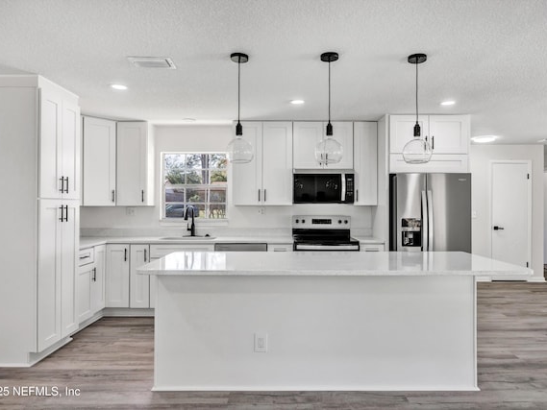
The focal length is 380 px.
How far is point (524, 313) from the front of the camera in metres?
4.38

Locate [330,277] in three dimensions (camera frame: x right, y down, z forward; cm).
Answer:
(38, 49, 255)

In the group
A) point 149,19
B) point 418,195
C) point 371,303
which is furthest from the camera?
point 418,195

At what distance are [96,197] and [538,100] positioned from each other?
486cm

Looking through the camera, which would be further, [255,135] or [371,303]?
[255,135]

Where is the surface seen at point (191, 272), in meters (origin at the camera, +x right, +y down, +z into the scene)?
(-0.49, 0.41, 2.29)

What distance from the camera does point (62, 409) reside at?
2357mm

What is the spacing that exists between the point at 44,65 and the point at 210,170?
101 inches

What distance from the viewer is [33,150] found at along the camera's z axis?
3.01m

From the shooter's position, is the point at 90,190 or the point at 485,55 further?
the point at 90,190

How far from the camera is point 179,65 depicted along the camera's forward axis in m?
2.83

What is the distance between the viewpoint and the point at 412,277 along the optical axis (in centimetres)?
253

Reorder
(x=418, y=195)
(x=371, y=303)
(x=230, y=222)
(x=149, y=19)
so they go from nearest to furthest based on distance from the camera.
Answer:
(x=149, y=19), (x=371, y=303), (x=418, y=195), (x=230, y=222)

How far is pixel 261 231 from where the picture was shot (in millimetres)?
5087

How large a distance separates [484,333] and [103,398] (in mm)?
3413

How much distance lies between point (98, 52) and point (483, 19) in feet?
7.92

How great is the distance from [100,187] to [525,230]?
6.46 meters

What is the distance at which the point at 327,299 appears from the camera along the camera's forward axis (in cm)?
255

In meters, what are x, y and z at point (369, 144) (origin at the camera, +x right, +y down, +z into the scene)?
(1.19, -0.75, 4.64)

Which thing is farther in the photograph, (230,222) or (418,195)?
(230,222)

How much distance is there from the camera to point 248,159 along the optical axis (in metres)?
2.58

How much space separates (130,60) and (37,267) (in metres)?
1.75

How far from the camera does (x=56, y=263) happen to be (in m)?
3.23
